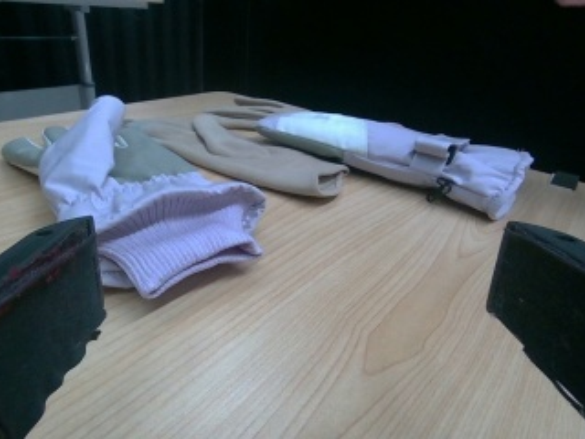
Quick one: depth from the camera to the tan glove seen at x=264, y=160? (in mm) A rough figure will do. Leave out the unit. 359
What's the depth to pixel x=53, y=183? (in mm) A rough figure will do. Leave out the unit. 229
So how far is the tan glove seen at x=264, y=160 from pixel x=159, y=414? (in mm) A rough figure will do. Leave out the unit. 253
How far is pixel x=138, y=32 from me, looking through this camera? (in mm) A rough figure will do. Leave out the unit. 1550
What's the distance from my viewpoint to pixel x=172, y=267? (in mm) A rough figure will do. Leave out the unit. 190
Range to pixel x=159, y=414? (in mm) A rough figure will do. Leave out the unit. 141
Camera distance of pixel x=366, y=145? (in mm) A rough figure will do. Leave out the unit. 360
